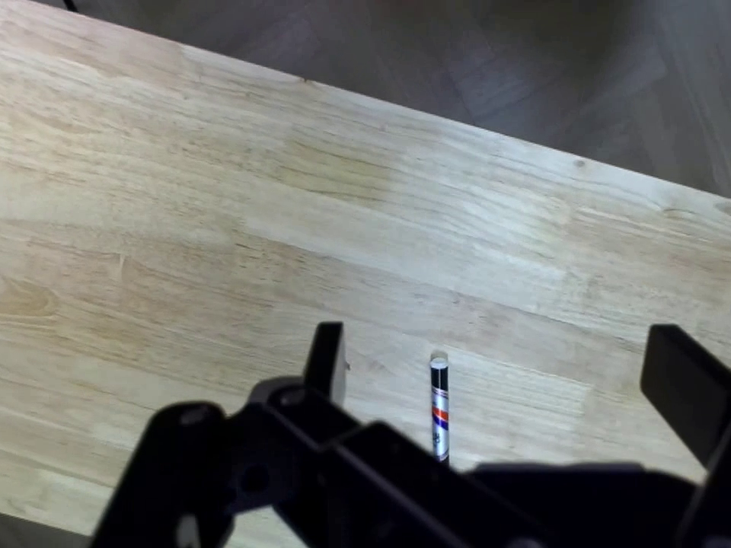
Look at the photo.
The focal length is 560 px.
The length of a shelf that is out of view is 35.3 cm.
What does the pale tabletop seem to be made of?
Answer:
Light-coloured wood
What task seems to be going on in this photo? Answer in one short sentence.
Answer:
The open gripper seems to be getting into position to pick up a marker from the table.
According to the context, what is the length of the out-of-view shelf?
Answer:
35.3 cm
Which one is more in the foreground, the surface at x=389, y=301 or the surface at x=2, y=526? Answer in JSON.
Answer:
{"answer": "surface at x=389, y=301"}
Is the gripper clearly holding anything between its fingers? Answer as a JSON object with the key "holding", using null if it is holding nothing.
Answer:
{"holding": null}
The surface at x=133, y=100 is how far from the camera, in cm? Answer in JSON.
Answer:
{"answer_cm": 47.2}
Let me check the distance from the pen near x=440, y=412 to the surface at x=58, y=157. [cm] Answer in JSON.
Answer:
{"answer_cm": 40.2}
